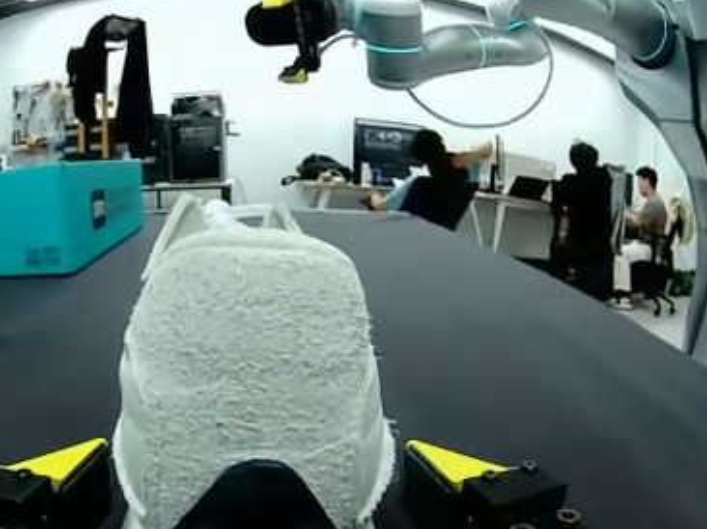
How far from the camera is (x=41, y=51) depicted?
93.94 inches

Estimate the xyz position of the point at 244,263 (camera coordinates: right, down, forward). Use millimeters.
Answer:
(-20, 0, 74)

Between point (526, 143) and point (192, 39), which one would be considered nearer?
point (192, 39)

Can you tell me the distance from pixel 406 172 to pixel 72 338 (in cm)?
311.1

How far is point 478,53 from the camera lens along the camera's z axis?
0.698 m

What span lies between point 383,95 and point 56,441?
3.438 meters

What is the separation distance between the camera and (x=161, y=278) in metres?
0.072

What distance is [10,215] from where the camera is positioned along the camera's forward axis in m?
0.365

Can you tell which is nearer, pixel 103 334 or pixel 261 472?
pixel 261 472

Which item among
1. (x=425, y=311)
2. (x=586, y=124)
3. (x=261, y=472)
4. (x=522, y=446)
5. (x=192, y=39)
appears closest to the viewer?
(x=261, y=472)

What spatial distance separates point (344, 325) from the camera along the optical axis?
8.0cm

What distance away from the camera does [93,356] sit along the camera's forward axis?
0.237 m

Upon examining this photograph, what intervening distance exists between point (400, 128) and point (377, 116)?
219 mm

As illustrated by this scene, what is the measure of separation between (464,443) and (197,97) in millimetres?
2928

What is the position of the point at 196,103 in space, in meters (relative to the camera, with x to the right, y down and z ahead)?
(-1.052, -1.164, 2.570)

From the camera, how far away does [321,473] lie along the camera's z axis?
0.075 metres

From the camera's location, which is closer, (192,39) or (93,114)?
(93,114)

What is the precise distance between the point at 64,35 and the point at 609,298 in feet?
16.699

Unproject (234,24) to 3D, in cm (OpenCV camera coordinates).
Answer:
(-83.4, -195.6, 277.7)

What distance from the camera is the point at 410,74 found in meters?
0.650

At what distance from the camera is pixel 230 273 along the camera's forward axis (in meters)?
0.073

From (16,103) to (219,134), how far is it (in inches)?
78.19

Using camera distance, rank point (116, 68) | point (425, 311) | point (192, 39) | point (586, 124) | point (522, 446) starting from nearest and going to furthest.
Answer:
point (522, 446), point (425, 311), point (116, 68), point (192, 39), point (586, 124)
